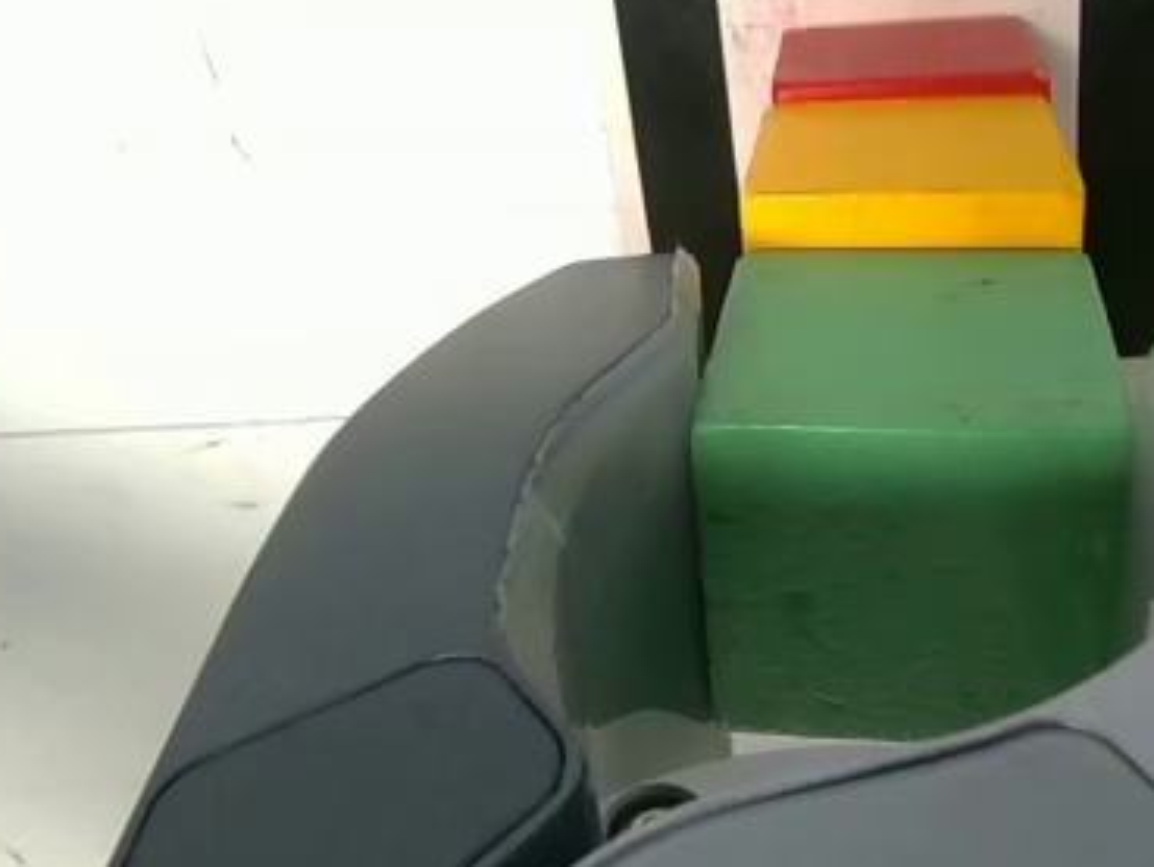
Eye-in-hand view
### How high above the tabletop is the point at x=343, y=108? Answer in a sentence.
Relative to the tabletop, the height of the point at x=343, y=108 is 0.0 cm.

